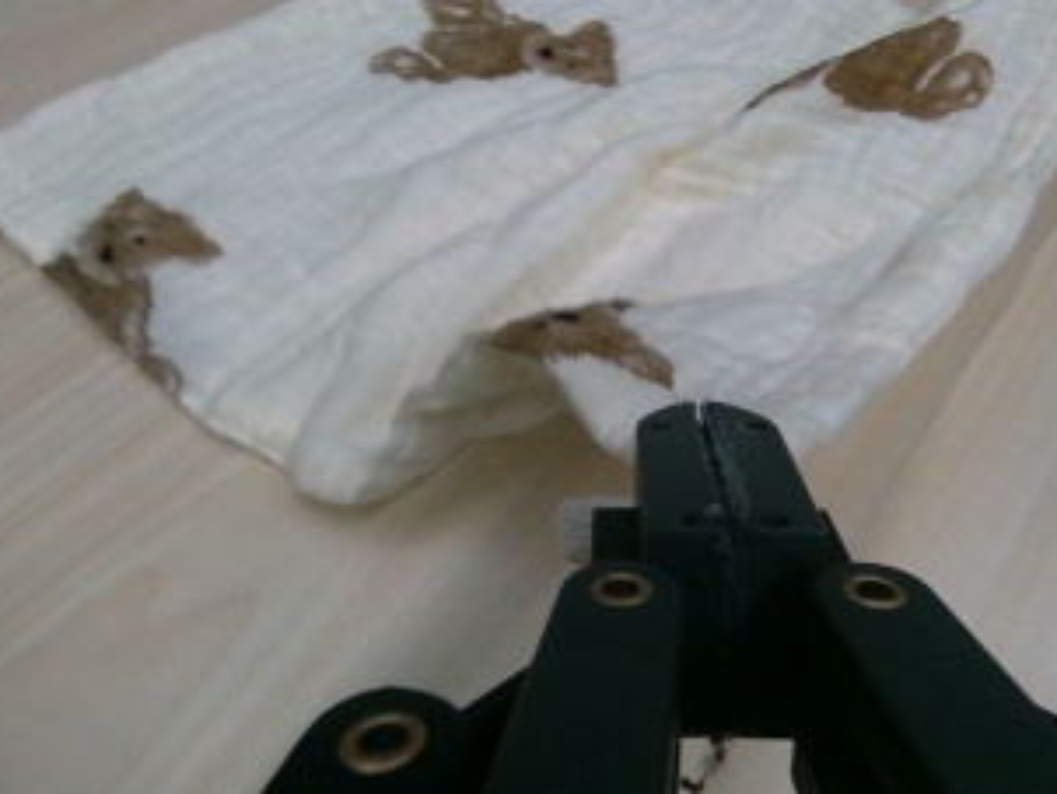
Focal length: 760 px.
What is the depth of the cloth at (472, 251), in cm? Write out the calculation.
True size ≈ 26.4 cm
Opposite edges: (26, 251), (1002, 251)
Apparent size = 1002 - 26 = 976 px
Depth = focal length · true size / apparent size = 760 · 26.4 / 976 = 20.6 cm
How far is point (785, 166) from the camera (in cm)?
22.5
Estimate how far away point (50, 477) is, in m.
0.18
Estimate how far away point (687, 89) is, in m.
0.26
